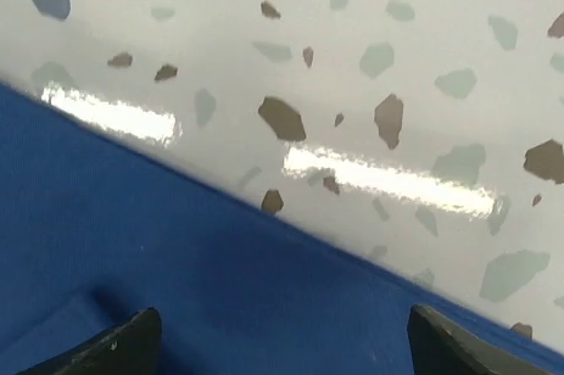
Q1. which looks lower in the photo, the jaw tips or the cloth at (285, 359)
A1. the cloth at (285, 359)

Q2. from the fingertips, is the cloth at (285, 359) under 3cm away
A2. no

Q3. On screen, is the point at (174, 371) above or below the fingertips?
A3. below

